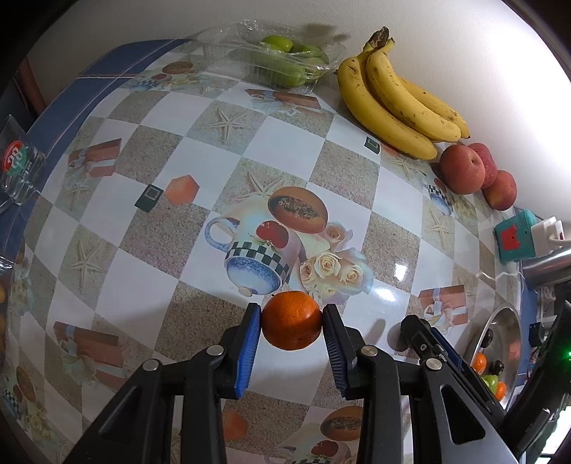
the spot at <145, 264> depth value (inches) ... 6
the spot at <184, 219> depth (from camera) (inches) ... 6
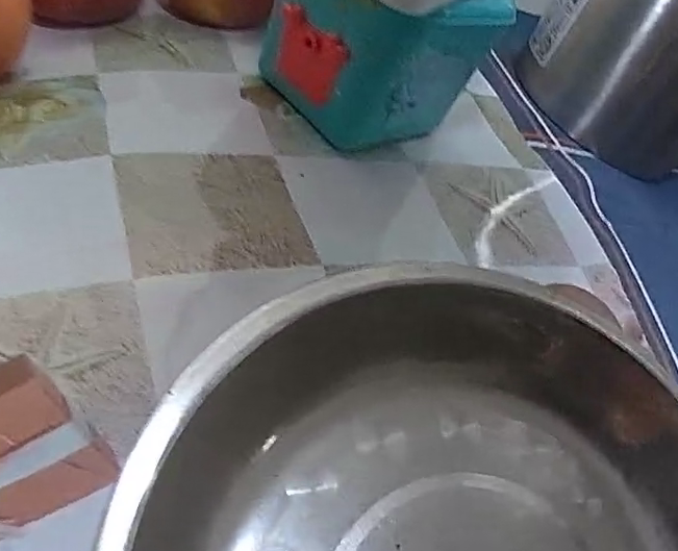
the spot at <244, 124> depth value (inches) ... 10
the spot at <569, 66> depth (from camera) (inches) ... 14
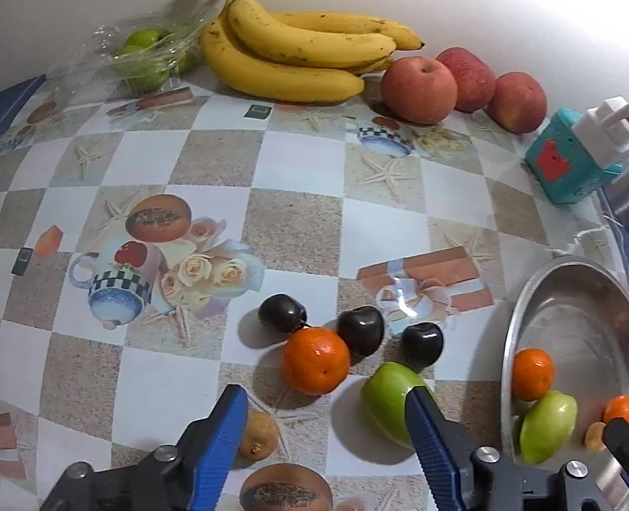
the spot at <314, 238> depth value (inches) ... 8
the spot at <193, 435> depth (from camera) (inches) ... 3
